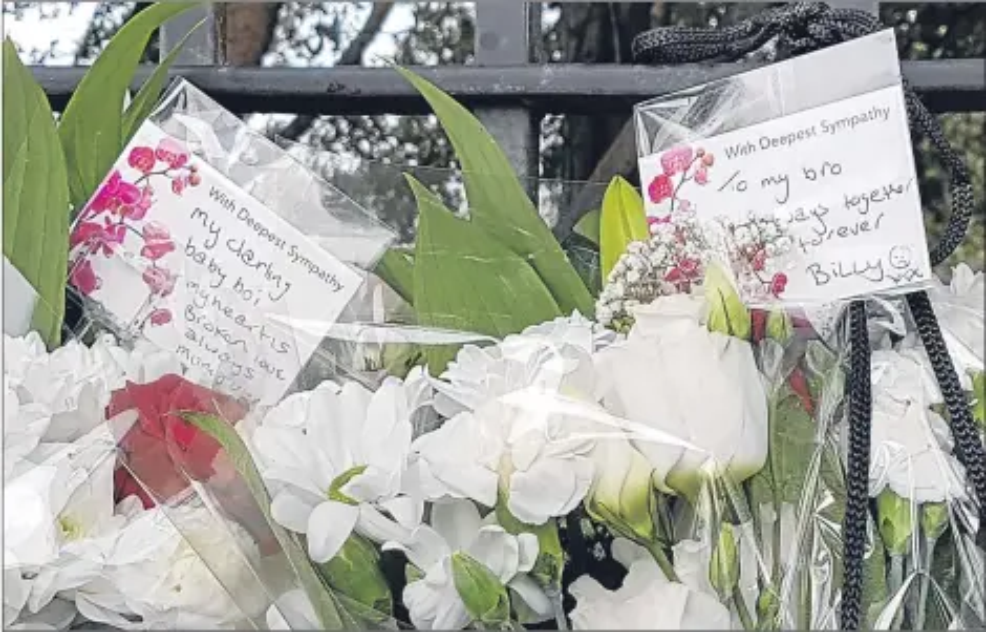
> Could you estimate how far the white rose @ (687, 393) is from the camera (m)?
0.641 metres
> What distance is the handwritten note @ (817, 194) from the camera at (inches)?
27.7 inches
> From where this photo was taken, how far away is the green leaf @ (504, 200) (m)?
0.734 metres
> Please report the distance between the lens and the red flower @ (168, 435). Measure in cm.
65.9 centimetres
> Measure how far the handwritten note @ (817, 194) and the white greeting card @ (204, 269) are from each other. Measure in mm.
216 millimetres
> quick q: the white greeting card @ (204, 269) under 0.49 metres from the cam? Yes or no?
no
